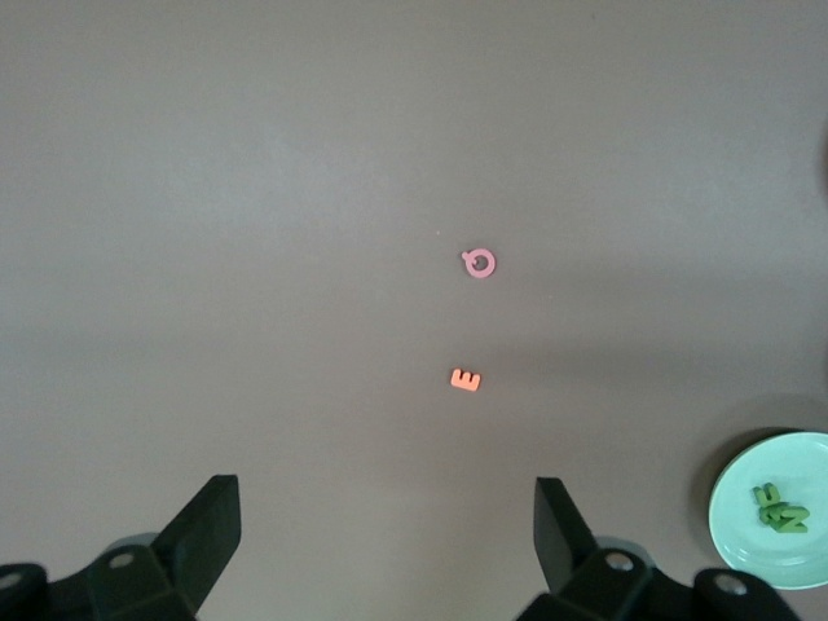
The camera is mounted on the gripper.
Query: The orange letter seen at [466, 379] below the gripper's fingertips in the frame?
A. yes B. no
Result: B.
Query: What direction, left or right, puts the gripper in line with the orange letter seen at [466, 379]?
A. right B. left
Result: A.
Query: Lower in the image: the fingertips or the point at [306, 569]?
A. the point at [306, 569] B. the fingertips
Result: A.
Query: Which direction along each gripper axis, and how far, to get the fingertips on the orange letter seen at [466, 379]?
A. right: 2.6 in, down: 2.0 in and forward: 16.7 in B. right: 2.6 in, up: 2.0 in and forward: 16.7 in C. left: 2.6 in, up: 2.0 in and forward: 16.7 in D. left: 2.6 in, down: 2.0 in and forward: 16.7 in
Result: A.
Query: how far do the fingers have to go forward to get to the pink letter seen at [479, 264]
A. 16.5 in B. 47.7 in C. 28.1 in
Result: A.
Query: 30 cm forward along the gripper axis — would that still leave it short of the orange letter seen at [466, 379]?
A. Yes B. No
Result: A.
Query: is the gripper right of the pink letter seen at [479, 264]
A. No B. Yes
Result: A.
